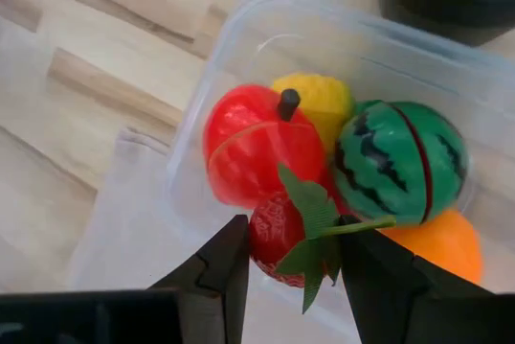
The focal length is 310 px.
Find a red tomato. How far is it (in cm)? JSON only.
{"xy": [253, 140], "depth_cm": 12.7}
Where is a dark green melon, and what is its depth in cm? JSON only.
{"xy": [400, 148], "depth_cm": 12.9}
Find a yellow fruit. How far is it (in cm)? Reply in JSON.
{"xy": [327, 101], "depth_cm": 17.4}
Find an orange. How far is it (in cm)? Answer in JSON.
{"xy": [442, 240], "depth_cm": 15.0}
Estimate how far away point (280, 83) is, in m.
0.18
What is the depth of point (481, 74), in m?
0.19
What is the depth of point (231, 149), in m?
0.13
